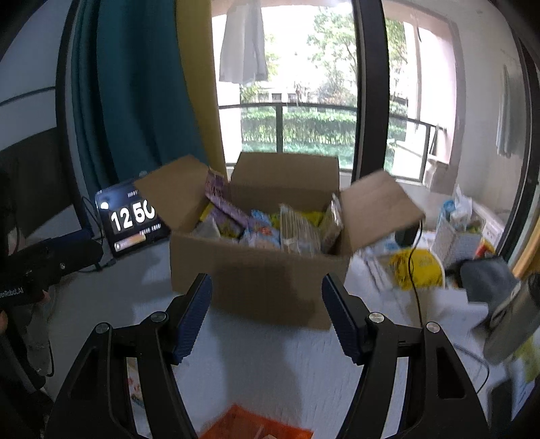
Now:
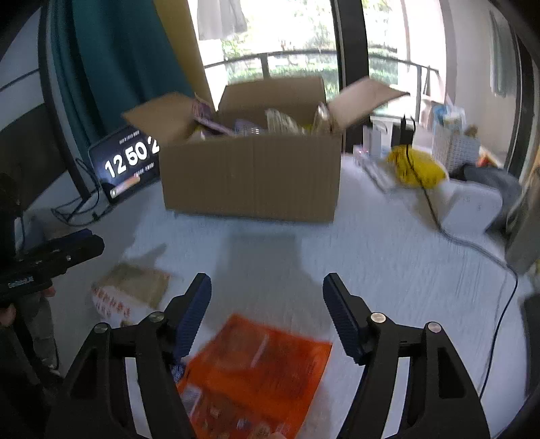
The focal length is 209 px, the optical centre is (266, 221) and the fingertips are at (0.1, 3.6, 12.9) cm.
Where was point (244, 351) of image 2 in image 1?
[244, 437]
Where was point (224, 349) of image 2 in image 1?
[228, 435]
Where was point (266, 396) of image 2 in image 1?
out of view
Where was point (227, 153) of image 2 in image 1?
[240, 260]
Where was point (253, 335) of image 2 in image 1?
[251, 425]
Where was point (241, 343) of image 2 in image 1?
[241, 431]
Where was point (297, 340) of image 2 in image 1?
[286, 428]
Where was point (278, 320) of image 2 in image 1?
[271, 412]
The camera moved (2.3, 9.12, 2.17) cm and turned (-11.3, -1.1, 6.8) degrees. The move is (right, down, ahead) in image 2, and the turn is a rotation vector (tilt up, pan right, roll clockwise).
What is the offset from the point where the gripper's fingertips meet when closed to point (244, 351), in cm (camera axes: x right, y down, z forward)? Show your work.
Match in image 1: (244, 437)
Lens distortion: too large to triangulate
Depth ≈ 14.9 cm
Right of the camera ≈ -1.8 cm
Down from the camera ≈ 10.8 cm
From the fingertips = (right, down, depth) - fingertips = (-1.8, 10.8, 14.9) - (0.1, 3.6, 12.9) = (-1.9, 7.2, 2.0) cm
Would closing now pinch that exact spot? no
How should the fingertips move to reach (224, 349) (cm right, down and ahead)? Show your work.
Match in image 1: (228, 435)
Lens distortion: significant, but it mostly cancels in the depth
Without the rotation = (228, 435) rotated by (11.3, 1.1, -6.8) degrees = (257, 366)
Parallax in x = 257 - 224 = 33 px
Pixels from centre = 257 - 266 = -9 px
Depth = (focal length * move right - pixels from centre * move ahead) / parallax = (209 * 2.3 - (-9) * 2.17) / 33 = (480.7 - (-19.53)) / 33 = 500.23 / 33 = 15.2 cm
Right of the camera ≈ -3.6 cm
Down from the camera ≈ 10.9 cm
From the fingertips = (right, down, depth) - fingertips = (-3.6, 10.9, 15.2) - (0.1, 3.6, 12.9) = (-3.7, 7.3, 2.3) cm
Would closing now pinch that exact spot? no
